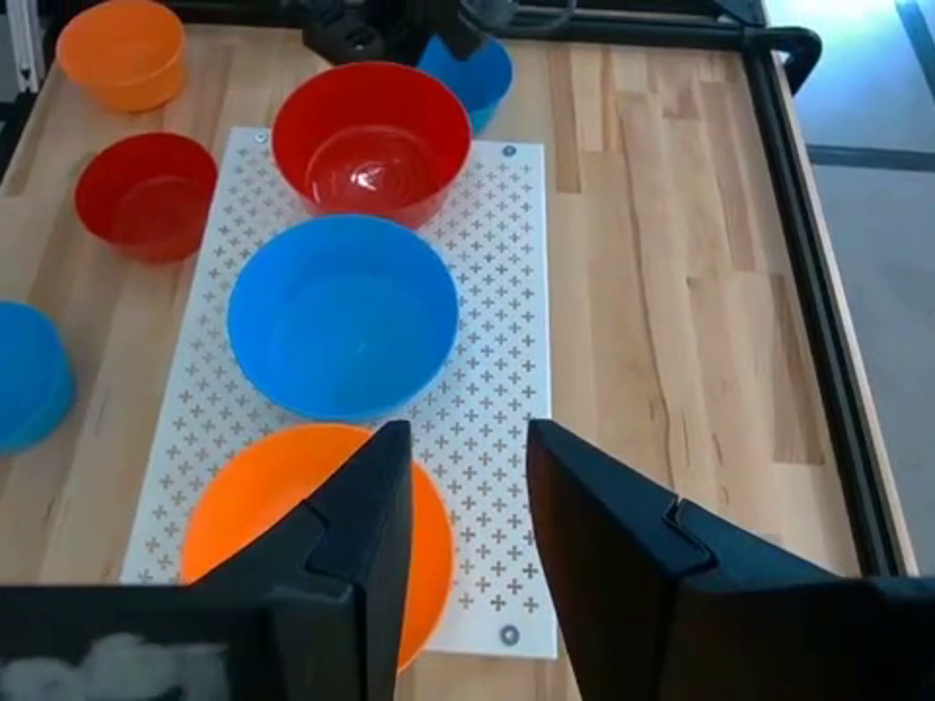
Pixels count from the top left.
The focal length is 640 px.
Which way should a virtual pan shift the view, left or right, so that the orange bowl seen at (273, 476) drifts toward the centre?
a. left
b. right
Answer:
a
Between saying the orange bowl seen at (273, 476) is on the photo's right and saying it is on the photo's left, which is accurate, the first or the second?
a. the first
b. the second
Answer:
b
